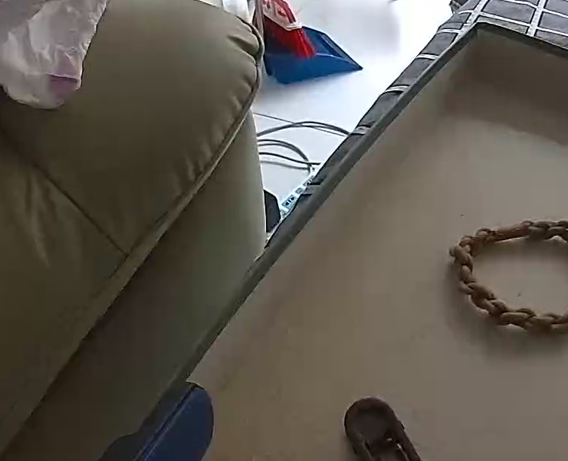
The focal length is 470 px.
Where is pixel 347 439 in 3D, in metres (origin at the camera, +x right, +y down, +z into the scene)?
(0.017, 0.063, 0.132)

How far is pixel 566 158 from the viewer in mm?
191

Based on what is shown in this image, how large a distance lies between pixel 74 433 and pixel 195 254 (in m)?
0.216

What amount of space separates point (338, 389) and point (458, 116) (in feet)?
0.471

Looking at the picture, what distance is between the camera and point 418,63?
0.266 meters

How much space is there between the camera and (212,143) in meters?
0.414

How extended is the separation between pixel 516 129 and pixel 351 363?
0.468 ft

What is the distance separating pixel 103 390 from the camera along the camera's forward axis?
0.414 meters

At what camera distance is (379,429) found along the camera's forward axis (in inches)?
5.13

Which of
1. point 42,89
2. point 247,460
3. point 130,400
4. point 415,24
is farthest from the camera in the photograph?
point 415,24

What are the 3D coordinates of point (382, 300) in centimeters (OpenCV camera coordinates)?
(3.4, 2.4, 16.0)

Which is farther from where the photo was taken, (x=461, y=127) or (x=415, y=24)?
(x=415, y=24)

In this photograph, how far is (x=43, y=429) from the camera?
14.90 inches

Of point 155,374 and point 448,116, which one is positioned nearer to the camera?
point 448,116

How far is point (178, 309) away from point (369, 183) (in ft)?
1.078

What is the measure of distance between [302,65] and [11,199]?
95.8 centimetres

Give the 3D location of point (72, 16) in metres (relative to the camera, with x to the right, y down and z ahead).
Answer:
(-0.192, -0.179, 0.350)

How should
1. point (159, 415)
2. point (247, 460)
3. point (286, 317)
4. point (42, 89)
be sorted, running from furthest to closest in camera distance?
point (42, 89) > point (286, 317) > point (247, 460) > point (159, 415)

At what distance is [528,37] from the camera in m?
0.206

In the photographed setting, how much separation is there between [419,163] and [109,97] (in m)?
0.297

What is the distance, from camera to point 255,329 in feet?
0.482

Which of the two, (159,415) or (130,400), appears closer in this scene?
(159,415)

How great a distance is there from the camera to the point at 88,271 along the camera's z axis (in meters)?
0.372
